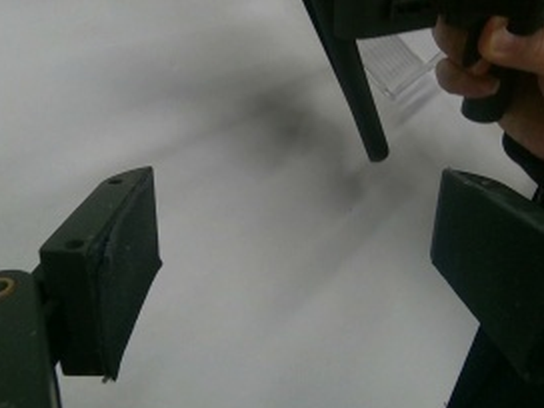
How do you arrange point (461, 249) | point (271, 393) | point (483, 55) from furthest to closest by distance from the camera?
1. point (483, 55)
2. point (271, 393)
3. point (461, 249)

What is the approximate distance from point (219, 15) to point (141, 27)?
0.065 meters

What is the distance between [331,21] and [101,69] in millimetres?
122

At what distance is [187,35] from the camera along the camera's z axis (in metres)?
0.268

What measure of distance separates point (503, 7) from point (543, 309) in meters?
0.130

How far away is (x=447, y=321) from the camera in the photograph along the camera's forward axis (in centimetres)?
28.1

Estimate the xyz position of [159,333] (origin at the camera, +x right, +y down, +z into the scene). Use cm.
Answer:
(-4.7, 5.4, 18.0)

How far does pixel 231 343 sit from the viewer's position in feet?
0.641

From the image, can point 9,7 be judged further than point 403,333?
No

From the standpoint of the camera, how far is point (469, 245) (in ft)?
0.306

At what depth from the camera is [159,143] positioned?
8.69 inches

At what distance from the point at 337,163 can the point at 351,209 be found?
0.110 ft

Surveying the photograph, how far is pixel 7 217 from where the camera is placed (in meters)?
0.167

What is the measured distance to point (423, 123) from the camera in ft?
1.233

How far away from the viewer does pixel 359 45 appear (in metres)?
0.374

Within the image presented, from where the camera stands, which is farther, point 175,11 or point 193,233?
point 175,11

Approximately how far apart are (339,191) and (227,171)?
0.080m

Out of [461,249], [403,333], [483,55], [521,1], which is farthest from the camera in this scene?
[403,333]

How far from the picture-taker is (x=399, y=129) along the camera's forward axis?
35.1 centimetres

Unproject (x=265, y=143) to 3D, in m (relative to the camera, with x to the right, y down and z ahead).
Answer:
(-0.005, -0.037, 0.263)

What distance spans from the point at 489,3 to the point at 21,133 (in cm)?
19.5

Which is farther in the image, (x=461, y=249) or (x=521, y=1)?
(x=521, y=1)

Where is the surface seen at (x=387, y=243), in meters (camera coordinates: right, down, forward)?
(0.073, 0.025, 0.282)
